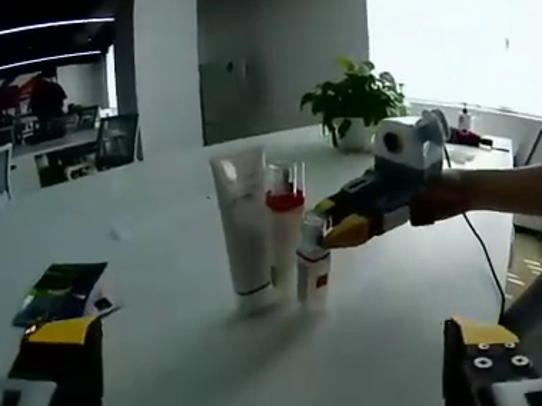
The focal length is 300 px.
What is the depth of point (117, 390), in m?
0.206
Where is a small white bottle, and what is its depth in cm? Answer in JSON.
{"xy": [313, 259], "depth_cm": 28.3}
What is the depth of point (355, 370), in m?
0.237
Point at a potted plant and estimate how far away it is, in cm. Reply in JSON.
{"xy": [353, 102], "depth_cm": 101.5}
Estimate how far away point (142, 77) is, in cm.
254.9
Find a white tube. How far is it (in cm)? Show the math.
Position in the image: (236, 173)
Opposite edges: (225, 235), (267, 227)
Span in pixels = √((267 − 225)² + (235 − 227)²) = 43 px
Real span ≈ 4.3 cm
Depth = focal length × real span ÷ span in pixels = 300 × 4.3 ÷ 43 = 30.0 cm
